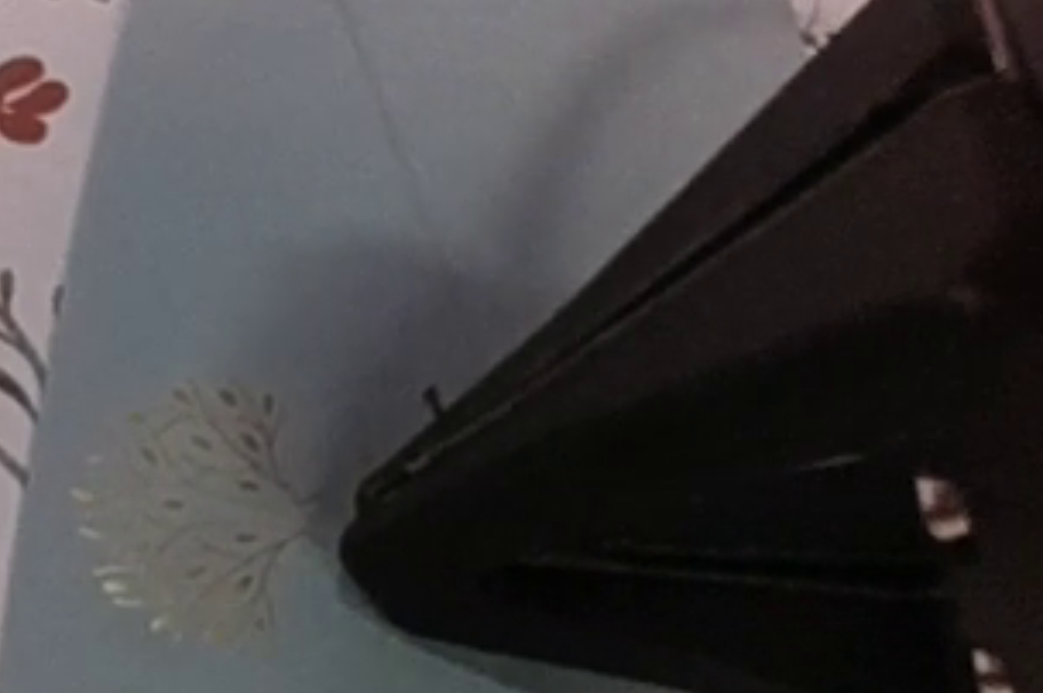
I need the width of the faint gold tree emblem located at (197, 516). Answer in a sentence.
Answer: The estimated width of the faint gold tree emblem located at (197, 516) is 2.2 centimetres.
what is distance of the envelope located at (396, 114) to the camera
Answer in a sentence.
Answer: From the look of it, the envelope located at (396, 114) is 15.8 centimetres from the camera.
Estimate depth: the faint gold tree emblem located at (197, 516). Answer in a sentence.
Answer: Looking through the camera, the faint gold tree emblem located at (197, 516) is about 12.6 centimetres away.
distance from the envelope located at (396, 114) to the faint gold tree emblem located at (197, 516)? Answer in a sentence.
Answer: Going straight from the envelope located at (396, 114) to the faint gold tree emblem located at (197, 516) covers 6.6 centimetres.
